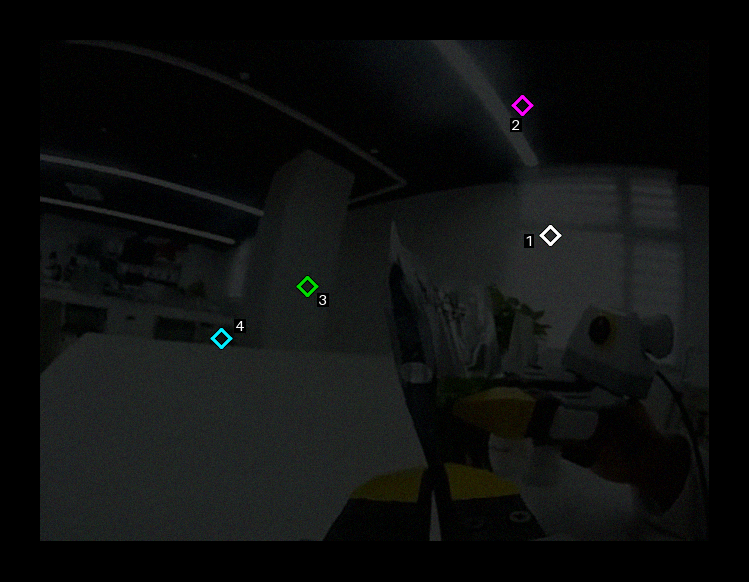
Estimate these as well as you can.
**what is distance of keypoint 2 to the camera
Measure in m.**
1.92 metres

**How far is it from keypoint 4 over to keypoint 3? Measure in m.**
1.21 metres

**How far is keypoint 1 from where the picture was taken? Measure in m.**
2.36 metres

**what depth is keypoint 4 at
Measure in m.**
3.09 metres

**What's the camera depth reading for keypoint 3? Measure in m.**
2.95 metres

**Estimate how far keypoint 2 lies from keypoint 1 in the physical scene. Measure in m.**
1.20 metres

